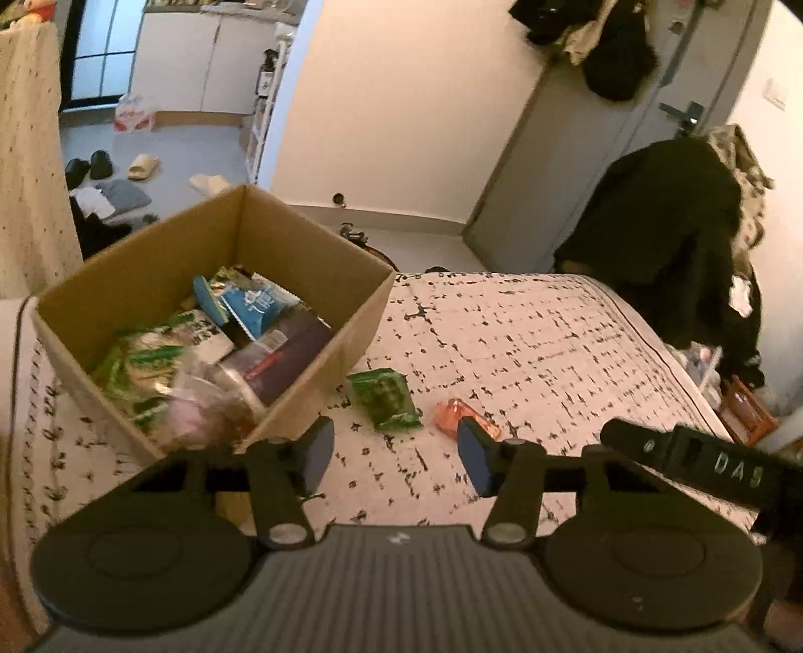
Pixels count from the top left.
Input: Measured from the camera, what are the coordinates of the green packet along x right, y down, z forward? Please use mm.
Output: -10, 45, 262
